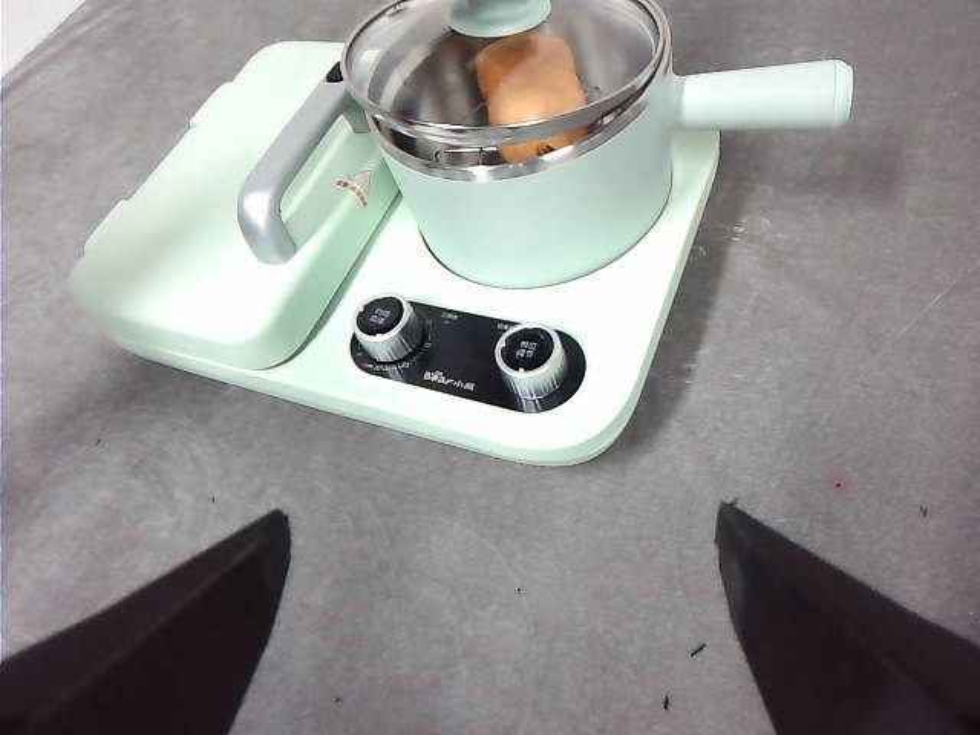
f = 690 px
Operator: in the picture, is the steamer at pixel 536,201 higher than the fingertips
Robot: Yes.
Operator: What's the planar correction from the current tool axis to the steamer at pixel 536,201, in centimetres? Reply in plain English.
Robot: To line the gripper up with the steamer at pixel 536,201 in its own frame, it should move 1.6 centimetres right and 2.7 centimetres up.
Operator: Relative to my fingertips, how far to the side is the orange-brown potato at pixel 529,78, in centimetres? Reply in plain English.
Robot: Measured sideways from the fingers, the position of the orange-brown potato at pixel 529,78 is 1.3 centimetres right.
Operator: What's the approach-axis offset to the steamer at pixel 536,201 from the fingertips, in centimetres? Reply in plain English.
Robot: Along the tool axis, the steamer at pixel 536,201 sits beyond the tool tip by 22.5 centimetres.
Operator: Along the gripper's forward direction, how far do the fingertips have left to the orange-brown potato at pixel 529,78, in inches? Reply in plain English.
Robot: Along the gripper's pointing direction, the orange-brown potato at pixel 529,78 lies ahead of the fingertips by 10.4 inches.
